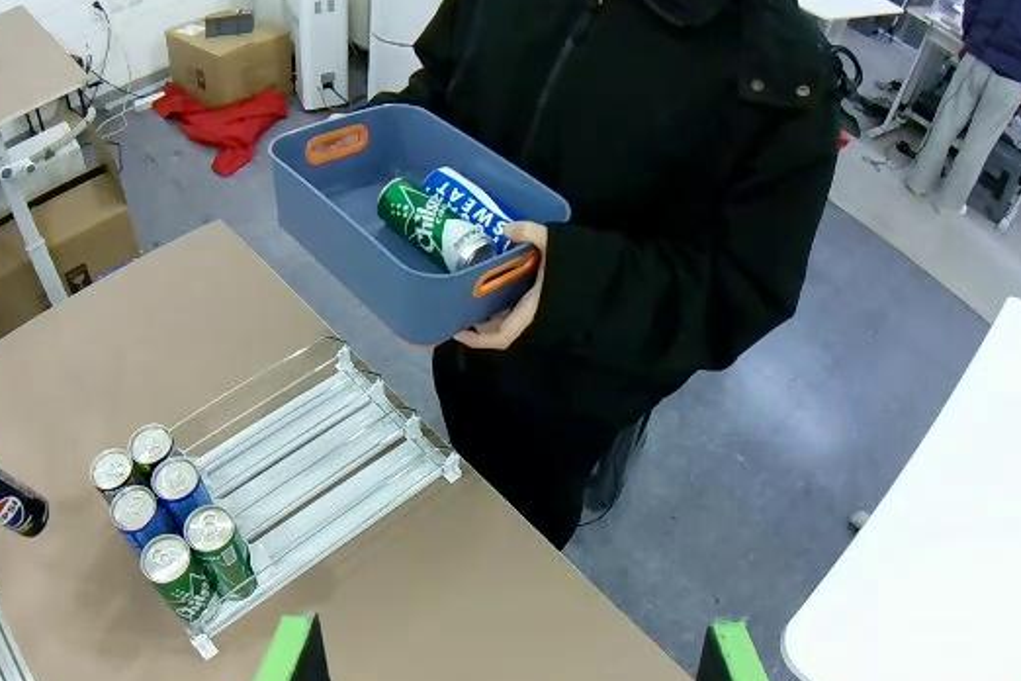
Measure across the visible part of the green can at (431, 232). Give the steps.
Actual span ≈ 5.1 cm
Opposite edges: (420, 249), (449, 207)
Span in pixels = √((449 - 420)² + (249 - 207)²) = 51 px
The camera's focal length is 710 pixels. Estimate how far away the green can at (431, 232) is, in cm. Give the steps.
Distance from the camera = focal length × actual span / span in pixels = 710 × 5.1 / 51 = 71.0 cm
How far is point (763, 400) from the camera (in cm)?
217.4
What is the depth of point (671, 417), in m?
2.089
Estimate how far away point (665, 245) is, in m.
0.666
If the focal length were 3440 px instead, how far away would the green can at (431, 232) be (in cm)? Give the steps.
Distance from the camera = focal length × actual span / span in pixels = 3440 × 5.1 / 51 = 344.0 cm
